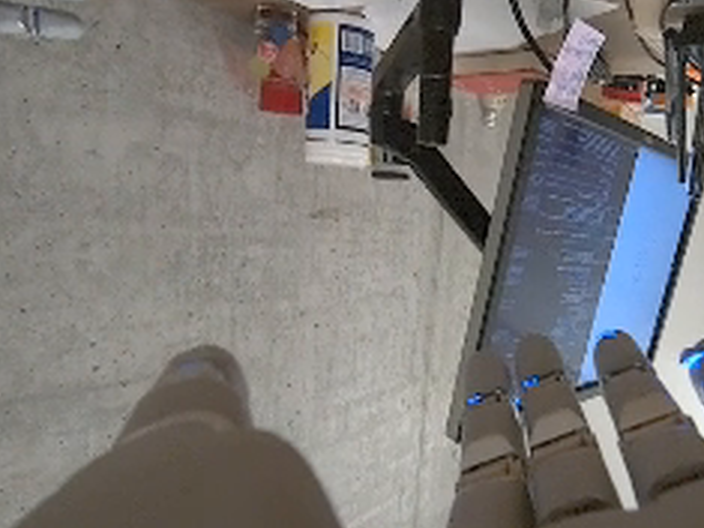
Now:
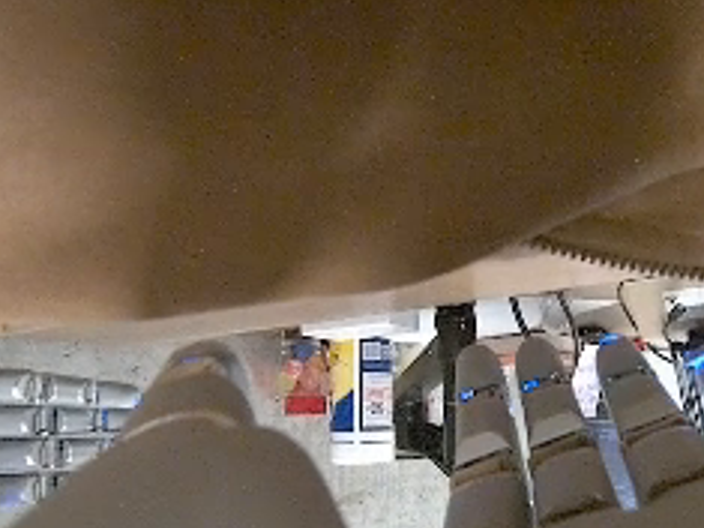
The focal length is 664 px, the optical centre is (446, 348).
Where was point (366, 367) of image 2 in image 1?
[346, 60]
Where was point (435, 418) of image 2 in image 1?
[413, 113]
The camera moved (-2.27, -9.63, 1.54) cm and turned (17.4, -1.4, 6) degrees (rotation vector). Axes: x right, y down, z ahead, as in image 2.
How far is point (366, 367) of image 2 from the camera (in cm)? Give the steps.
Match in image 1: (346, 60)
Lens distortion: small, but non-square pixels can throw off triangulation
Depth ≈ 111.7 cm
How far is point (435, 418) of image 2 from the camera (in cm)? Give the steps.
Match in image 1: (413, 113)
Lens distortion: small, but non-square pixels can throw off triangulation
Depth ≈ 95.1 cm
